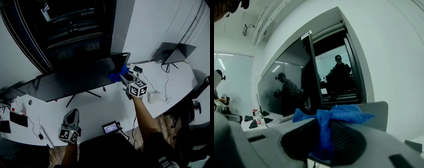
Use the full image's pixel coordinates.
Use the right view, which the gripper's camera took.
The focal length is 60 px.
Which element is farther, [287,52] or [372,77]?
[372,77]

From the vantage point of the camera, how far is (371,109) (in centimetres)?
16.8

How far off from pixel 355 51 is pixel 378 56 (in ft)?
1.009

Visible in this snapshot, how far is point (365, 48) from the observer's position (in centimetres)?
24.8

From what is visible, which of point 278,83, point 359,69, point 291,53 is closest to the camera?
point 291,53

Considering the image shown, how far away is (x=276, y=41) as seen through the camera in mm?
921

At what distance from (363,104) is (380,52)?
0.274 meters

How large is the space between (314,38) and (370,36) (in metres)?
0.620

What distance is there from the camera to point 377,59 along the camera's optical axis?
8.64 inches

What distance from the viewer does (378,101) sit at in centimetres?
20.7

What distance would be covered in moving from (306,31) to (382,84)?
84.8 centimetres

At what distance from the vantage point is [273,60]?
101.0cm

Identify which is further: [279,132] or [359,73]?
[359,73]

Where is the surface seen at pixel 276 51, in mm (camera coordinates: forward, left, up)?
(813, 644, 495)

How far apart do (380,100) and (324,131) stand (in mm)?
293

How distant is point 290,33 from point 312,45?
2.764 feet

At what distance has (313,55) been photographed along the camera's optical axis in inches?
4.62

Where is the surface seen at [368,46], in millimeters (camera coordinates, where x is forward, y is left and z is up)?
(240, -248, 201)

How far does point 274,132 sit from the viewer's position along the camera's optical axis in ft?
0.183

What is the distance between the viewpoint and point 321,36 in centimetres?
63.6

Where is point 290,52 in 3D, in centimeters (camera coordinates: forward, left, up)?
(14.7, 7.2, 7.9)

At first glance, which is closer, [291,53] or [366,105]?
[291,53]

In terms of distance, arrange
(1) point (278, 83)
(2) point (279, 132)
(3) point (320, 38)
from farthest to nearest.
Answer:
(3) point (320, 38), (1) point (278, 83), (2) point (279, 132)
